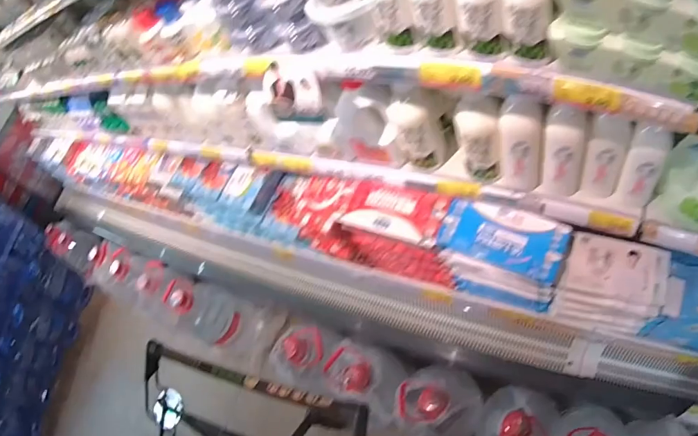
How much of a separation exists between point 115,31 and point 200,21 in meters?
0.286

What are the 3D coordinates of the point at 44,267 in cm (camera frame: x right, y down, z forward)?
(-163.2, 21.2, 181.8)

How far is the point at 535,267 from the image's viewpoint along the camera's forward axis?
0.764 metres

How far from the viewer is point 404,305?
1.205 m

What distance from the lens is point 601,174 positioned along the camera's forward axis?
2.134ft

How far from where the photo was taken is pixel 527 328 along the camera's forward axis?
101.4 cm

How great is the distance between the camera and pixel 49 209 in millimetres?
1968

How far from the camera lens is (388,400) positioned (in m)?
1.088

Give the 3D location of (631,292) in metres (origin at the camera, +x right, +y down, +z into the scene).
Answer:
(0.563, 0.141, 0.708)

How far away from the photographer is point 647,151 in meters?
0.549

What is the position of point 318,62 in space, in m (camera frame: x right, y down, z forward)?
(-0.054, -0.250, 0.656)

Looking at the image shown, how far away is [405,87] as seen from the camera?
0.706m

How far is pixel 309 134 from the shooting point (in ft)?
2.973
